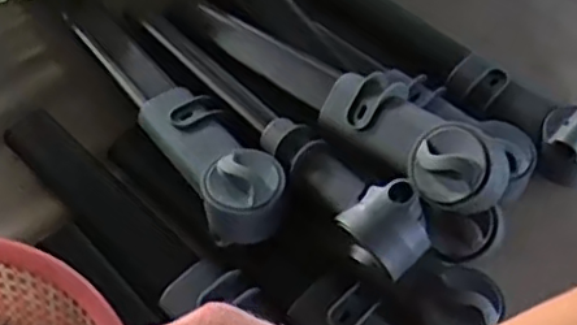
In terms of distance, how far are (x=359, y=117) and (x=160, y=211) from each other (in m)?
0.197

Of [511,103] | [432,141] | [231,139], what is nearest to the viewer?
[432,141]

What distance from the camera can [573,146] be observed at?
0.674 m

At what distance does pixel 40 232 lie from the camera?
0.679 metres

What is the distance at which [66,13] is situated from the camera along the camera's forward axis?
0.767 m

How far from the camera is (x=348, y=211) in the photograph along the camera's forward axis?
0.574 m

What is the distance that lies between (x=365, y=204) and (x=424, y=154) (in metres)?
0.059

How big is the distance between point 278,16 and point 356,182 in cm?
22.0

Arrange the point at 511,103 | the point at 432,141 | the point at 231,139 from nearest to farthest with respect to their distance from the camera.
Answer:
the point at 432,141
the point at 231,139
the point at 511,103

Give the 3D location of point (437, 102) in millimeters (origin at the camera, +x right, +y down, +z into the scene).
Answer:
(139, -56, 707)

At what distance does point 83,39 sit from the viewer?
0.750 m

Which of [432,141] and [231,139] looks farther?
[231,139]

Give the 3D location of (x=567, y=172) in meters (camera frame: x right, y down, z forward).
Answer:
(0.255, 0.009, 0.693)

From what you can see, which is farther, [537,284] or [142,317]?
[537,284]

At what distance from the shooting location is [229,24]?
74.9 centimetres

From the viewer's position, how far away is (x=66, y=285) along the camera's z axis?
54.9 cm

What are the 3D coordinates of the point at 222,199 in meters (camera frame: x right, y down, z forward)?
(-0.051, 0.029, 0.590)

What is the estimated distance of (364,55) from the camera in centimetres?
75.2

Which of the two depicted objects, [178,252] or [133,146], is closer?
[178,252]

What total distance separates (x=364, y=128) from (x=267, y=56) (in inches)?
5.42

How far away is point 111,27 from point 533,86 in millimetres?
427

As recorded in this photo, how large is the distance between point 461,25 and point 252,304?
370 mm

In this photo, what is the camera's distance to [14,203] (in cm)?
68.6
